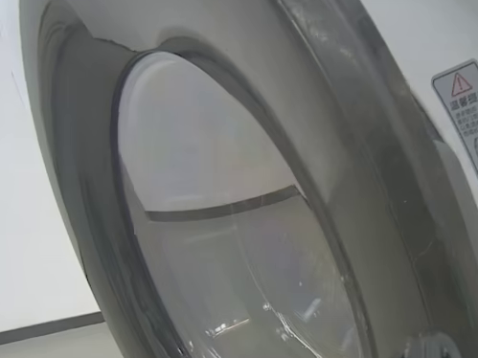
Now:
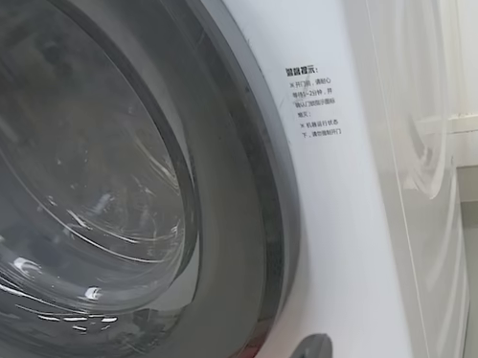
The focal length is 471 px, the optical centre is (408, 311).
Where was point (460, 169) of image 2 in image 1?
out of view
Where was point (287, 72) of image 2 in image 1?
out of view
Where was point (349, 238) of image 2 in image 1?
out of view
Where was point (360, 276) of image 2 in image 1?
out of view
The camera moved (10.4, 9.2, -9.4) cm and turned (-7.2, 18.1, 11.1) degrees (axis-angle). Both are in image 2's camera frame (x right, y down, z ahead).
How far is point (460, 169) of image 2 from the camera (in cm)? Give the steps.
Same point in image 1: out of view, so can't triangulate
Estimated depth ≈ 142.8 cm
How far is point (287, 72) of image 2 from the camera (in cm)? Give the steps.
Same point in image 1: out of view, so can't triangulate
Estimated depth ≈ 32.6 cm
